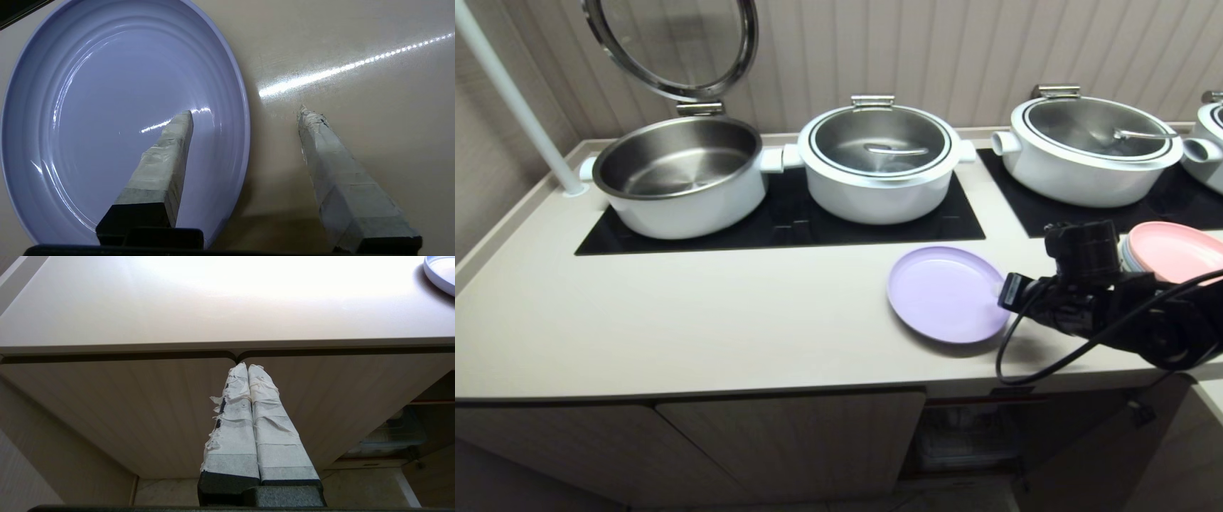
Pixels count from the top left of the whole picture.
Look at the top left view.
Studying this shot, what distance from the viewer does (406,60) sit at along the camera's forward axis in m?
0.123

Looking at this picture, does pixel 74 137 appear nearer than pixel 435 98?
No

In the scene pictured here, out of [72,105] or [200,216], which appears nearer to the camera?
[200,216]

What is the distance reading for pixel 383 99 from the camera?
0.126 metres

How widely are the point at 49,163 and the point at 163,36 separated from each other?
0.431 feet

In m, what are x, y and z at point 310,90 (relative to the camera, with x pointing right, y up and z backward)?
(0.050, 0.024, -0.138)

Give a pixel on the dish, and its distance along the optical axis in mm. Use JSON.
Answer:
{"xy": [106, 106], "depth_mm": 174}

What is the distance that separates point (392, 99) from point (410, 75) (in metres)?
0.015

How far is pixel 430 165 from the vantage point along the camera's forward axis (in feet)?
0.389

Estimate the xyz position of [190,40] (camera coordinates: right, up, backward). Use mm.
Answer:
(-25, 59, -150)

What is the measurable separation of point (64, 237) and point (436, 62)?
254 millimetres

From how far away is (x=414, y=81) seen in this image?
0.399 ft

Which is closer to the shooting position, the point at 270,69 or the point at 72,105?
the point at 270,69

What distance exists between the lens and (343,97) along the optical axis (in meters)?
0.132

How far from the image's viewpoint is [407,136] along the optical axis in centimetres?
12.2

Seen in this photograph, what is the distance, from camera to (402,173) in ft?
0.401

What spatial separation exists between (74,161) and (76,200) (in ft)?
0.098

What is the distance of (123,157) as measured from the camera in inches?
6.66
